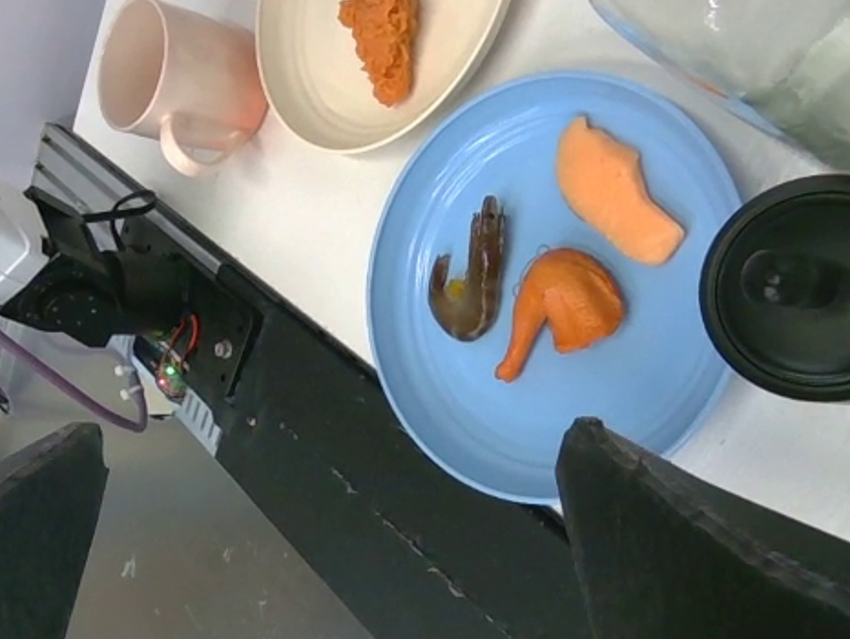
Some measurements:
### Which side of the frame, right or left, is free of the pink mug?
right

### To reach the pink mug from the image centre, should the gripper move towards or away from the image's right edge?
away from

